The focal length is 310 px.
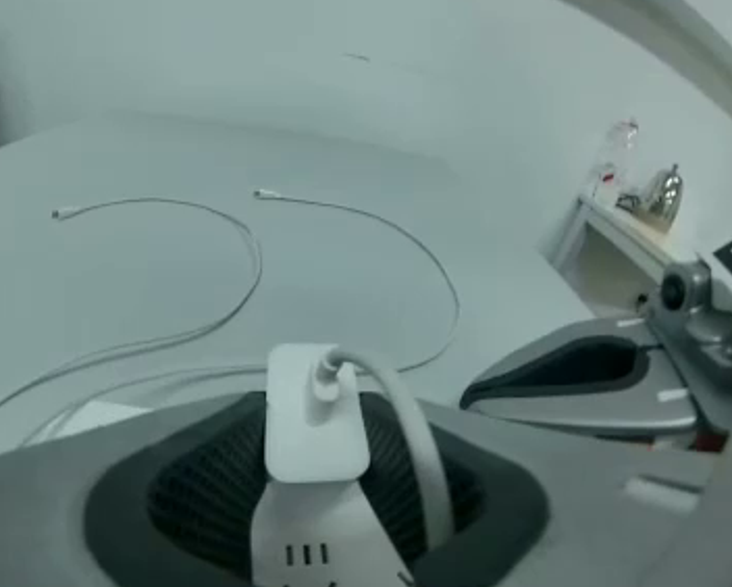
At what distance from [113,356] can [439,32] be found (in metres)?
1.044

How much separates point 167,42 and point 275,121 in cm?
45.9

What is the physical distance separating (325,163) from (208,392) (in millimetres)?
533

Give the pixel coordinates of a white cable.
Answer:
(425, 448)

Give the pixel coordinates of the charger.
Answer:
(315, 417)

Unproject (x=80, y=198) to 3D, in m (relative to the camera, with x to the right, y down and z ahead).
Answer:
(-0.355, -0.109, 0.282)

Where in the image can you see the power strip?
(308, 571)

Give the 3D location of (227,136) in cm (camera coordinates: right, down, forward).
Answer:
(-31.9, -36.7, 62.8)

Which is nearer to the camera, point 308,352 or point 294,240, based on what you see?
point 308,352

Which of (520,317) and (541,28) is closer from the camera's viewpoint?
(520,317)

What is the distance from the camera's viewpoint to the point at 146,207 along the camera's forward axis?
12.06 inches

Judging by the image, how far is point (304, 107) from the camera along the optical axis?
2.772ft

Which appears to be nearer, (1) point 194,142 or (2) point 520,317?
(2) point 520,317

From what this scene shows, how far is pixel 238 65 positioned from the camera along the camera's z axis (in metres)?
0.748

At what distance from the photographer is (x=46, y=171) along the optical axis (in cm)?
30.9

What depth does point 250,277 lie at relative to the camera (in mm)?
263

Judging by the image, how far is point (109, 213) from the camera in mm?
276

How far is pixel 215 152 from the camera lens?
51.3cm

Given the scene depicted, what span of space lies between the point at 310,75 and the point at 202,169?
583 mm

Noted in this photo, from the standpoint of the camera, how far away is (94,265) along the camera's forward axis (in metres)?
0.213
